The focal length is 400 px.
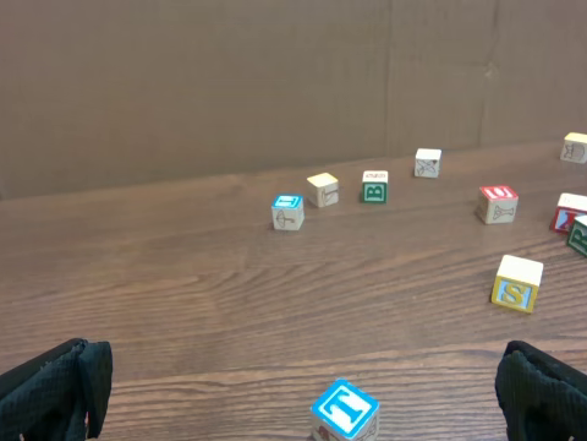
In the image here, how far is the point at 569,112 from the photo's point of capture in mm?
608

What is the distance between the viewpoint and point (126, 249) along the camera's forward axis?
1.520ft

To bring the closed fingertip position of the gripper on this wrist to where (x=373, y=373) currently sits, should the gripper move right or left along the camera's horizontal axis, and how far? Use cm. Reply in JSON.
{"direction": "right", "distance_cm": 6.0}

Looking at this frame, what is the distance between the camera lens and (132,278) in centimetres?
41.1

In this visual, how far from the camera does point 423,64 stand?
565 mm

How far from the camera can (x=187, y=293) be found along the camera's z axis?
0.383m

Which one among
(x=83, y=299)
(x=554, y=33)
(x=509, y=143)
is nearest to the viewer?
(x=83, y=299)

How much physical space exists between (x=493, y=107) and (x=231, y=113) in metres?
0.395

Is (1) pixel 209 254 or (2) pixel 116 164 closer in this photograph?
(1) pixel 209 254

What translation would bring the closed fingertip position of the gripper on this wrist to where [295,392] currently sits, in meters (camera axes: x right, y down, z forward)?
(0.004, 0.086, 0.183)

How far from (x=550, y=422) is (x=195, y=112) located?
0.598 metres

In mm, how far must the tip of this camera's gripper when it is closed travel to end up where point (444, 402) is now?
212

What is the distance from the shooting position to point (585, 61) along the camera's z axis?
0.572 m

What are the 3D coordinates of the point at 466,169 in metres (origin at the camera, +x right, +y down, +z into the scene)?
(0.242, -0.071, 0.558)

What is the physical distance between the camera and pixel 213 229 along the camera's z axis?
19.04 inches

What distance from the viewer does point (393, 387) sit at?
274 mm

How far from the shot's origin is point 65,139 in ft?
2.070

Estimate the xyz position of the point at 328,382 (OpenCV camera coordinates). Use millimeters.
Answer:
(25, 115, 282)

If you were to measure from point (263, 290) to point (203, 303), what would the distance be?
5.7 centimetres

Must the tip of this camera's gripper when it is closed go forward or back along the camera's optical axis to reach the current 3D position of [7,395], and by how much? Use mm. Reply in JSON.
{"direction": "back", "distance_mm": 29}

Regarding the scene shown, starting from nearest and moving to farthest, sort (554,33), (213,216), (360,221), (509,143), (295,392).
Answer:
(295,392) → (360,221) → (213,216) → (554,33) → (509,143)

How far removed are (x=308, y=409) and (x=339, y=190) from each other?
1.064ft

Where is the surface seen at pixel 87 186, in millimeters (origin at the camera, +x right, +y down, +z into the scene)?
(-354, -58, 674)

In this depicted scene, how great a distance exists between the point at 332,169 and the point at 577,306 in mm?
361

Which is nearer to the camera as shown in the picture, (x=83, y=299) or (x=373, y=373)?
(x=373, y=373)

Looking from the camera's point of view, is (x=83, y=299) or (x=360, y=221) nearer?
(x=83, y=299)

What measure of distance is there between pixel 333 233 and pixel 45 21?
495 millimetres
